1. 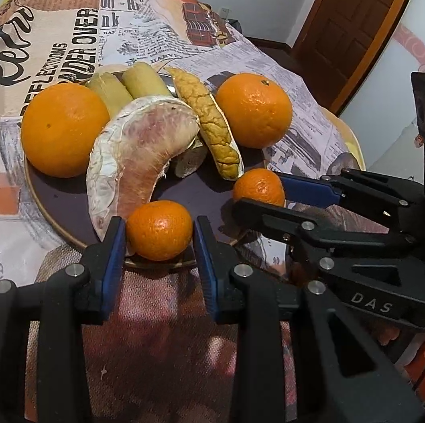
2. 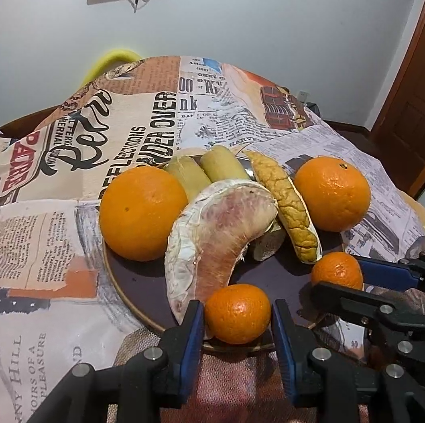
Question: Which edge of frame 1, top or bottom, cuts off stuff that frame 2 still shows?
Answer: Top

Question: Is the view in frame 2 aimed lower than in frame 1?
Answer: No

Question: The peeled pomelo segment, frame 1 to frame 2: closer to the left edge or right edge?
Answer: Right edge

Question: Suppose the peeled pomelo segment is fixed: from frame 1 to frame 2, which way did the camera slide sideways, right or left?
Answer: Left

